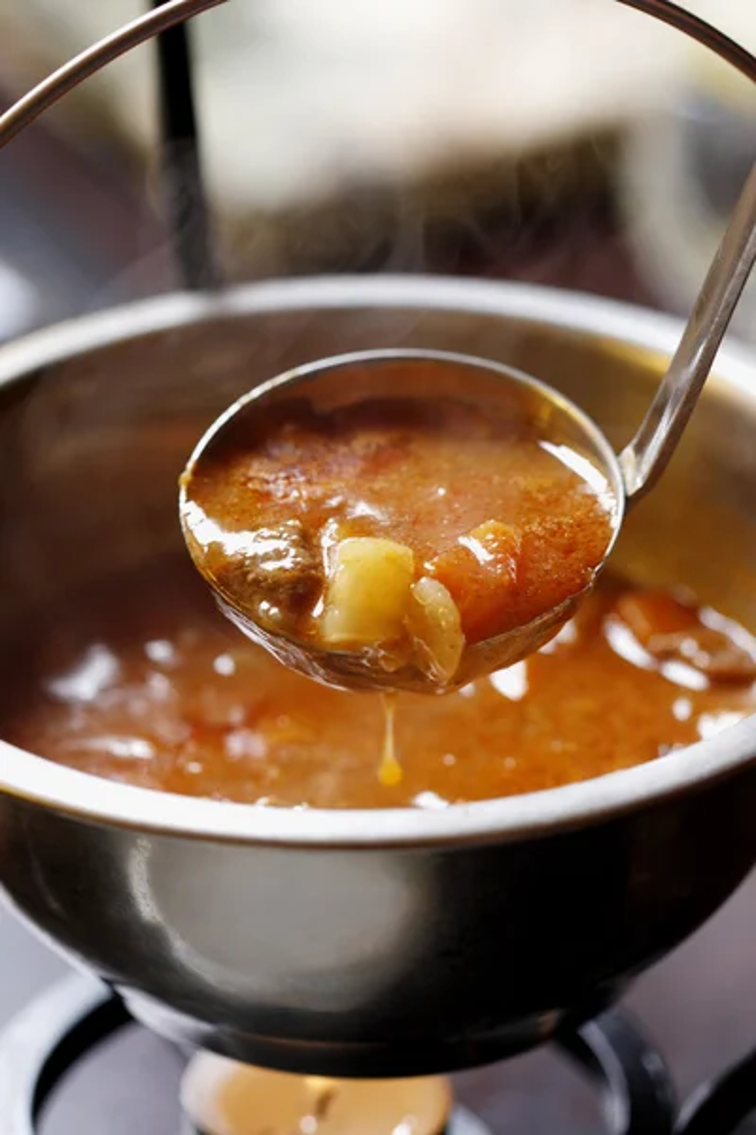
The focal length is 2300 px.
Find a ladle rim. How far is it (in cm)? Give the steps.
Location: (435, 358)
Opposite edges: (201, 441), (620, 468)
Size in pixels = √((620 - 201)² + (468 - 441)²) = 420 px
Real size ≈ 8.4 cm
Distance = focal length · real size / size in pixels = 2300 · 8.4 / 420 = 46.0 cm
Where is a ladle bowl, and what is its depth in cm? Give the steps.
Location: (411, 384)
Opposite edges: (222, 608), (562, 396)
Size in pixels = √((562 - 222)² + (608 - 396)²) = 401 px
Real size ≈ 8.0 cm
Distance = focal length · real size / size in pixels = 2300 · 8.0 / 401 = 45.9 cm
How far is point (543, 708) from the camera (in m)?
0.482
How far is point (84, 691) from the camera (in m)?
0.501
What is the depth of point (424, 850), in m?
0.358
